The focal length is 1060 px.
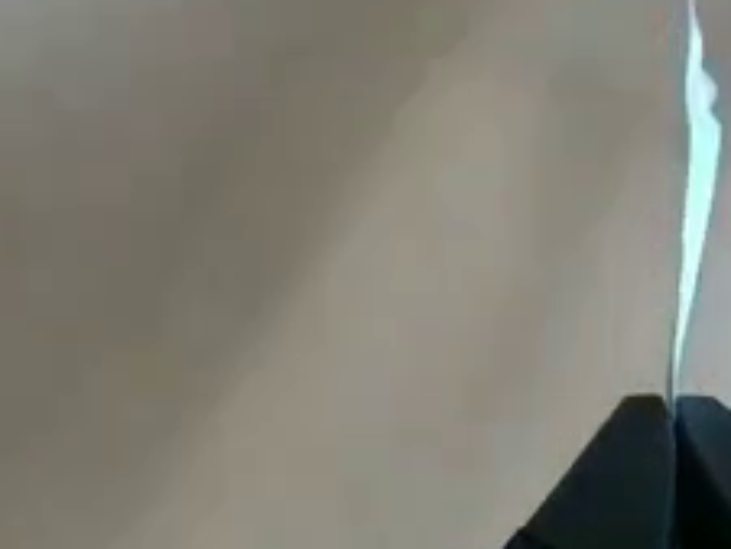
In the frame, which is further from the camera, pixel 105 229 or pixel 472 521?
pixel 472 521

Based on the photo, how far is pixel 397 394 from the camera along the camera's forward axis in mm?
133

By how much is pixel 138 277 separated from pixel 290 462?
0.03m

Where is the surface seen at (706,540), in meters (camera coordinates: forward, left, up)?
(0.082, -0.027, -0.022)

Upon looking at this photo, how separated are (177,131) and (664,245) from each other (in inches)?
2.76

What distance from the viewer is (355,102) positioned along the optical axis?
0.423 ft

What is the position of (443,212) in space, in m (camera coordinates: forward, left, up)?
(0.135, -0.010, 0.008)

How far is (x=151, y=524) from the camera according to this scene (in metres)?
0.12

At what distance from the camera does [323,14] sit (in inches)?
4.99

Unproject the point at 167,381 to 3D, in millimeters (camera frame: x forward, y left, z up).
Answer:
(121, 21, -12)

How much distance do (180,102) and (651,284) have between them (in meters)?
0.07

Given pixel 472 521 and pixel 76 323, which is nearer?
pixel 76 323

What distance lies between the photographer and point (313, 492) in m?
0.13

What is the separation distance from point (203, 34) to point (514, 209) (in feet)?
0.15

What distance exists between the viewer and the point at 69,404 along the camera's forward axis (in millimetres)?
117

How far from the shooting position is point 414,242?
133 millimetres

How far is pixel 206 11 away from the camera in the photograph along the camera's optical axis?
4.77 inches

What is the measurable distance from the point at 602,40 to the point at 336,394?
0.198 ft

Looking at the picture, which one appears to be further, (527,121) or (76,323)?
(527,121)

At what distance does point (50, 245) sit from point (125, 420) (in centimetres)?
2.0

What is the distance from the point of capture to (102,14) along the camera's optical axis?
0.383ft
